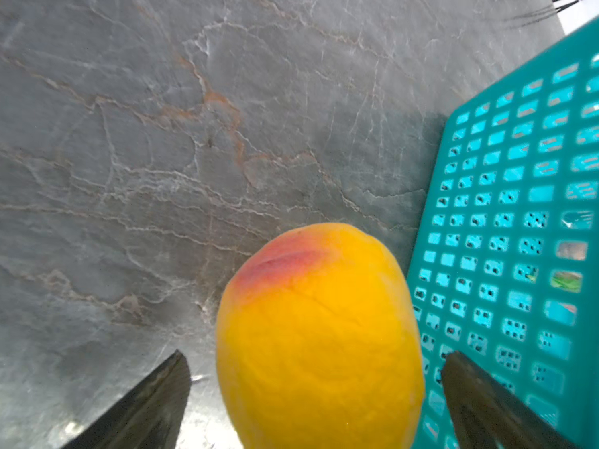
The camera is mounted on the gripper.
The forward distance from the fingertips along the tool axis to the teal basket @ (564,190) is 2.7 centimetres.
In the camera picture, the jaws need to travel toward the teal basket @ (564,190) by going up.
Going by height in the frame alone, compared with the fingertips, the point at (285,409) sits lower.
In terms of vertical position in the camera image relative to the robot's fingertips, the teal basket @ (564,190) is further up.
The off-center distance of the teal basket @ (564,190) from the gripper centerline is 9.0 centimetres right.
